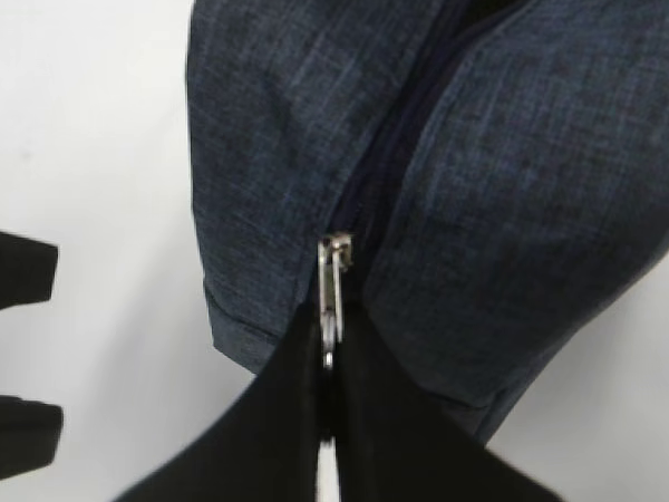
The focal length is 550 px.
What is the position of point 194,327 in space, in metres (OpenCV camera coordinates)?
(-0.077, 0.042, 0.303)

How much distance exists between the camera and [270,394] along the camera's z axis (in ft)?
0.271

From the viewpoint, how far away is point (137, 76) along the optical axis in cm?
38.9

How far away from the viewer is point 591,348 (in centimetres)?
27.5

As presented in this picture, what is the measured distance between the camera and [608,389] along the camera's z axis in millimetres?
266

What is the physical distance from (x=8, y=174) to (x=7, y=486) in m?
0.196

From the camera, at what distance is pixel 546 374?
273mm

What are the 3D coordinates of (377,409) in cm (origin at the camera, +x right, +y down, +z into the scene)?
(0.6, 2.2, 7.9)

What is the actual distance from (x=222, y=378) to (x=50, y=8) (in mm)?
340

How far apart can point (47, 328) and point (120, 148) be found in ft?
0.405

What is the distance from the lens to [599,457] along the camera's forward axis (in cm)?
25.4

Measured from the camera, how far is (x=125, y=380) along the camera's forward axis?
0.969ft

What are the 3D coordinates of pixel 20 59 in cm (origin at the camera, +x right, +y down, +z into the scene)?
(-23.7, -14.5, 41.0)

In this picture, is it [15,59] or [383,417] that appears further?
[15,59]

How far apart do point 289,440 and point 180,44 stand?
1.269 feet

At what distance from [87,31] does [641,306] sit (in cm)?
41.8

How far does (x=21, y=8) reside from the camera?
17.10 inches

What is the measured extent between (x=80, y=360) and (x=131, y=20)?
0.857 ft

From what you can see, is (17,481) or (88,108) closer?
(17,481)

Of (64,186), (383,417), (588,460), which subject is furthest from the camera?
(64,186)

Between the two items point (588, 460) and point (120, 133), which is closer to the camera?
point (588, 460)

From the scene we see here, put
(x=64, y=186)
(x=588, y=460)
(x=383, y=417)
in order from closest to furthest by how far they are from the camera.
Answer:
(x=383, y=417)
(x=588, y=460)
(x=64, y=186)

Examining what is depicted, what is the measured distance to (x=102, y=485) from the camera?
0.274 m
